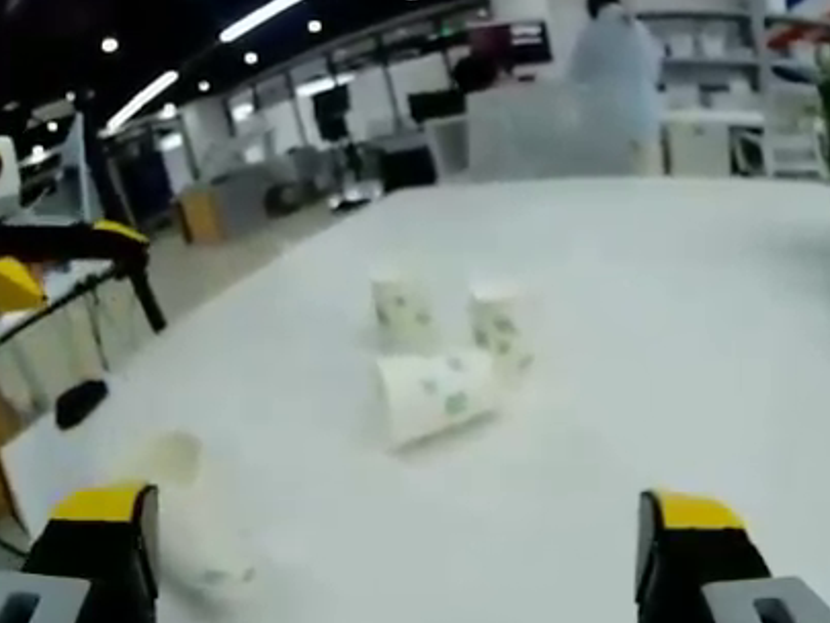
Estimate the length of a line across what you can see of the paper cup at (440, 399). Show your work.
Real size ≈ 5.3 cm
Edges: (434, 357), (445, 428)
Apparent size = sqrt((445 - 434)^2 + (428 - 357)^2) = 72 px
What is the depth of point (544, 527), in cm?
22.3
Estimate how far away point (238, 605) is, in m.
0.208
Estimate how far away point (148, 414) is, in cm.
43.5
